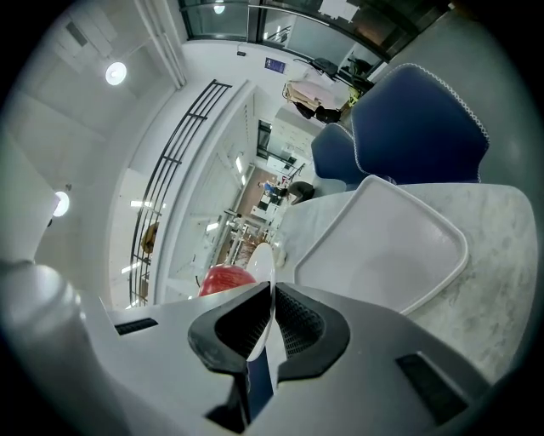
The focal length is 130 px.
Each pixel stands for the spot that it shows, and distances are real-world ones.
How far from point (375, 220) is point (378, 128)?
29.9 centimetres

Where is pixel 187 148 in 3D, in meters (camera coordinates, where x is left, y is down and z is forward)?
(1.733, -1.456, 2.125)

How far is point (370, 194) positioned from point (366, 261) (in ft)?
0.44

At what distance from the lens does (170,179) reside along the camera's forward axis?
6.811ft

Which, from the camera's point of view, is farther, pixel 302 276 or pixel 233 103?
pixel 233 103

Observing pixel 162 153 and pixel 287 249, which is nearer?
pixel 287 249

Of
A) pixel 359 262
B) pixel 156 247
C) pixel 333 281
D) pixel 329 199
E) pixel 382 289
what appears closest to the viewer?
pixel 382 289

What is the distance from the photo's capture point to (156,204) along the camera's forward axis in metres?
2.00

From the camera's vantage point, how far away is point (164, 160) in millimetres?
2146

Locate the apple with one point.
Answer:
[224,278]

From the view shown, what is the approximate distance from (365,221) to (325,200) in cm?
20.3

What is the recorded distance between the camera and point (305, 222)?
0.48 meters

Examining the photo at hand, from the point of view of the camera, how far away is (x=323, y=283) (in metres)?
0.26

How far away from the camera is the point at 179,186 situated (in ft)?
7.09

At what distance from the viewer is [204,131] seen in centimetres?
219.3

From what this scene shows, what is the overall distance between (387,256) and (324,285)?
14.3cm

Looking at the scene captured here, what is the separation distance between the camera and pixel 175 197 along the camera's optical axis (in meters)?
2.15

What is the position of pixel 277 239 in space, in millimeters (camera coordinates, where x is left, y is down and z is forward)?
(-24, 103, 677)
